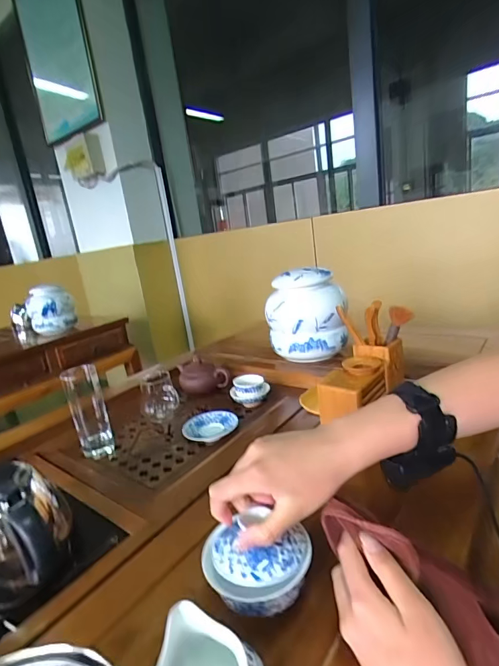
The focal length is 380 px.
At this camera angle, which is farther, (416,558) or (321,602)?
(321,602)

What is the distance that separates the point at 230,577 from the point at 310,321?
625 millimetres

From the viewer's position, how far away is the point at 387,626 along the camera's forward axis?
240mm

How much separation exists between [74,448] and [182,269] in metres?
2.233

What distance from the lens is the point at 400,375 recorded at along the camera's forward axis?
656mm

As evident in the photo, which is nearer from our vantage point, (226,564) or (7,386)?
(226,564)

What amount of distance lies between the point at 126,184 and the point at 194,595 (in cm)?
266.5

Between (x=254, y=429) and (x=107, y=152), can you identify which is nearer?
(x=254, y=429)

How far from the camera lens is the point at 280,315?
2.879ft

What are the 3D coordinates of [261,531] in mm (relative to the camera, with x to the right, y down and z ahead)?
(9, 158, 300)

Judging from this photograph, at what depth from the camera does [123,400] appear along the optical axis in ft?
2.901

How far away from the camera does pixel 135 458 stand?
0.677 metres

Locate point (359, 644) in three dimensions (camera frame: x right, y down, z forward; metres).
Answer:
(0.072, 0.204, 0.248)

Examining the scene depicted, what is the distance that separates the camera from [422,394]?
338mm

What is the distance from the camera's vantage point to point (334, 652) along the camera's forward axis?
0.289 meters

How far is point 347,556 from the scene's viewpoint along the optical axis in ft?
0.938

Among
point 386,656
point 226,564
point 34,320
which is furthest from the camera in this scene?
point 34,320

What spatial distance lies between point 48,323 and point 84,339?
0.608 feet

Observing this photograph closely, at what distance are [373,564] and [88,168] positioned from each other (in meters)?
2.738

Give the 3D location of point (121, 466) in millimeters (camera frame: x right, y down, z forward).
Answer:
(-224, 234, 661)

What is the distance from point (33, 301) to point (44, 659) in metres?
1.780

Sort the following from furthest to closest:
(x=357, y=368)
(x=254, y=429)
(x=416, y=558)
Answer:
(x=254, y=429)
(x=357, y=368)
(x=416, y=558)

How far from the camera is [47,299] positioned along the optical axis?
5.707 feet
